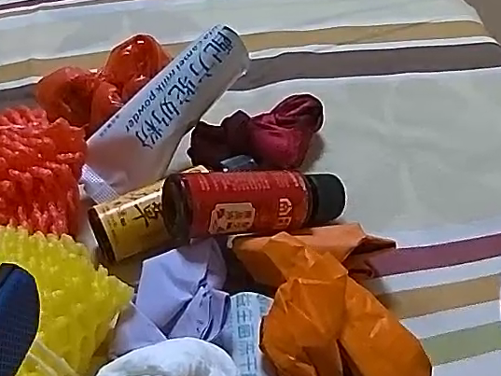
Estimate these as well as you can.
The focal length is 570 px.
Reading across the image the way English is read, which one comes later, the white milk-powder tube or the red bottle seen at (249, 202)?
the red bottle

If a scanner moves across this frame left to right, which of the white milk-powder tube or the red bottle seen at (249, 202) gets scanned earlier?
the white milk-powder tube

